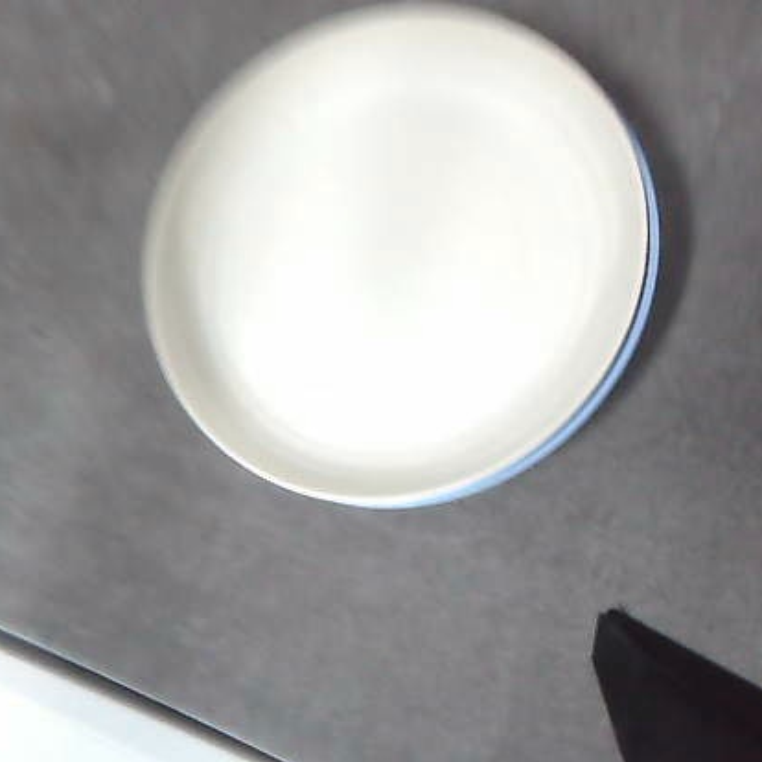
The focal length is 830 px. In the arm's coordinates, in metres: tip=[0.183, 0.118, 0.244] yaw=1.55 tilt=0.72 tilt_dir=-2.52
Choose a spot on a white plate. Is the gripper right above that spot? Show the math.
White plate: at (394, 249)
Where the gripper would land: (558, 613)
Gap right in the picture ≈ -0.057 m
Gap up in the picture ≈ 0.152 m
Picture right, in the arm's axes = (cos(yaw), sin(yaw)) = (cos(1.55), sin(1.55)) = (0.021, 1.000)
Picture up, in the arm's axes = (-sin(yaw), cos(yaw)) = (-1.000, 0.021)
Move = gap right * picture right + gap up * picture up = -0.057 * (0.021, 1.000) + 0.152 * (-1.000, 0.021) = (-0.153, -0.054) m
Target = tip + move = (0.183, 0.118) + (-0.153, -0.054) = (0.030, 0.064) m
Distance to move = sqrt((-0.153)^2 + (-0.054)^2) = 0.162 m
Lined up (within 0.02 m)? 0.162 >= 0.02, so no
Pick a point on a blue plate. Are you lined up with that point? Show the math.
Blue plate: at (654, 236)
Where the gripper would land: (558, 613)
Gap right in the picture ≈ 0.044 m
Gap up in the picture ≈ 0.137 m
Picture right, in the arm's axes = (cos(yaw), sin(yaw)) = (cos(1.55), sin(1.55)) = (0.021, 1.000)
Picture up, in the arm's axes = (-sin(yaw), cos(yaw)) = (-1.000, 0.021)
Move = gap right * picture right + gap up * picture up = 0.044 * (0.021, 1.000) + 0.137 * (-1.000, 0.021) = (-0.136, 0.047) m
Target = tip + move = (0.183, 0.118) + (-0.136, 0.047) = (0.047, 0.165) m
Distance to move = sqrt((-0.136)^2 + 0.047^2) = 0.144 m
Lined up (within 0.02 m)? 0.144 >= 0.02, so no
